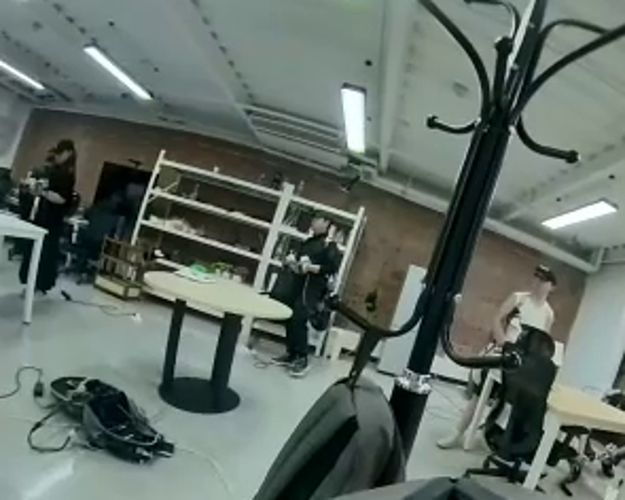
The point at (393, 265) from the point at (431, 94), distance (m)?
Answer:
Roughly 2.35 m.
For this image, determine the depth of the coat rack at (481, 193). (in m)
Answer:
It's roughly 0.37 m from the lens.
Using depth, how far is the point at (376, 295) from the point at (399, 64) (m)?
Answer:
roughly 2.82 m
